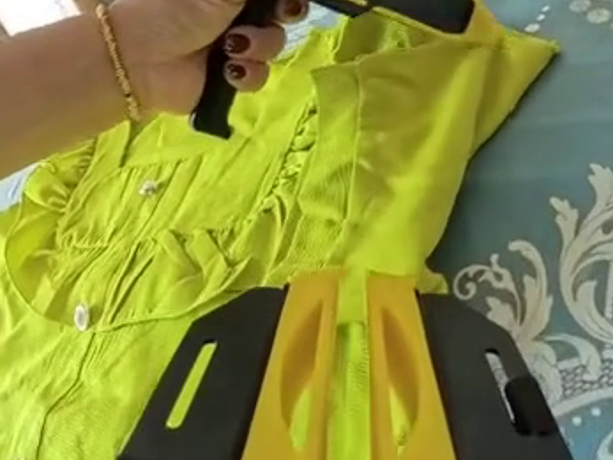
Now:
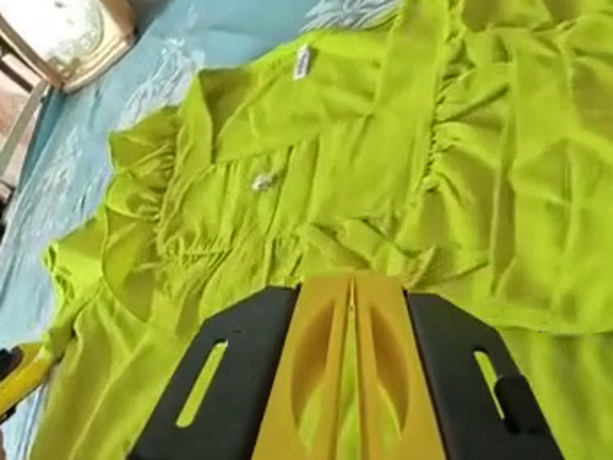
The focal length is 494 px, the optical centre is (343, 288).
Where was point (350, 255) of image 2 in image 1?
[189, 261]
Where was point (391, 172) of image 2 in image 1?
[243, 191]
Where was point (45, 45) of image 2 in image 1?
[19, 32]
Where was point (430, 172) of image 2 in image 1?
[271, 194]
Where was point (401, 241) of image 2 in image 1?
[230, 252]
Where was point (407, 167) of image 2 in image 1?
[256, 187]
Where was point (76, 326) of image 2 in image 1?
out of view
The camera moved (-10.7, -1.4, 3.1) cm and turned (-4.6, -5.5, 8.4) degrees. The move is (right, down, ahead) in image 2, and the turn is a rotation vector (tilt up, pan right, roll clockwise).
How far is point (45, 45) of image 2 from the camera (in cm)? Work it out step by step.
In image 1: (19, 32)
Lens distortion: too large to triangulate
Depth by eye ≈ 126.9 cm
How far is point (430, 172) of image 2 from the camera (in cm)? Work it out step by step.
In image 1: (271, 194)
Lens distortion: small
Corrected for the turn = (271, 194) rotated by (4.6, 5.5, -8.4) degrees = (302, 162)
Shift in x = 302 - 430 = -128 px
Pixels from centre = 302 - 343 = -41 px
Depth = (focal length × move right - pixels from centre × move ahead) / shift = (494 × (-10.7) - (-41) × 3.1) / (-128) = (-5285.8 - (-127.1)) / (-128) = -5158.7 / (-128) = 40.3 cm
